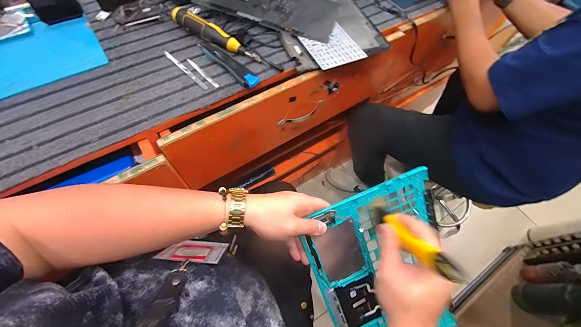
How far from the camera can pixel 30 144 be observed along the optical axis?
41.7cm

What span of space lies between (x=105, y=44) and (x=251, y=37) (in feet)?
1.031

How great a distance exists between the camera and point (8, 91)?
18.24 inches

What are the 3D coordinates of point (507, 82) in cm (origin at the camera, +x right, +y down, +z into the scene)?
(42.5, -15.9, 48.9)

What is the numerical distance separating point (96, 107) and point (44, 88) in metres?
0.118

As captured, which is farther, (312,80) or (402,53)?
(402,53)

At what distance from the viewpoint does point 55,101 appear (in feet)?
1.506

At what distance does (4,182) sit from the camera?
38.6cm

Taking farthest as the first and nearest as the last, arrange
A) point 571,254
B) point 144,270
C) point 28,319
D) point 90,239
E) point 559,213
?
point 559,213
point 571,254
point 144,270
point 90,239
point 28,319

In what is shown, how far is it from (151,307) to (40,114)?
1.347 ft

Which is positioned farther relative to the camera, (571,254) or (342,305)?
(571,254)

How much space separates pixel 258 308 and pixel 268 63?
1.479 feet

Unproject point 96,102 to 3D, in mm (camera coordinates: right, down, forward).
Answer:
(-358, -112, 461)

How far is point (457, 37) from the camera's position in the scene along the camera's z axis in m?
0.642

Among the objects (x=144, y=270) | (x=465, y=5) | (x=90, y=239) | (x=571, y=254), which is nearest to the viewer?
(x=90, y=239)

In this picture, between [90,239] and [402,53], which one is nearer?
[90,239]

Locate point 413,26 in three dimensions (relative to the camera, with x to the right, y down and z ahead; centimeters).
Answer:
(31.5, -35.0, 63.9)

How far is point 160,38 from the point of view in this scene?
552 millimetres

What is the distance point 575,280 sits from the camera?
85.0cm

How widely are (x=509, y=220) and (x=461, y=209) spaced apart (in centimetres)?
25.9

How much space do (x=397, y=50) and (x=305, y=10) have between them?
260 mm

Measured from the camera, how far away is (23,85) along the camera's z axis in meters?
0.474

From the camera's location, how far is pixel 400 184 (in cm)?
41.2
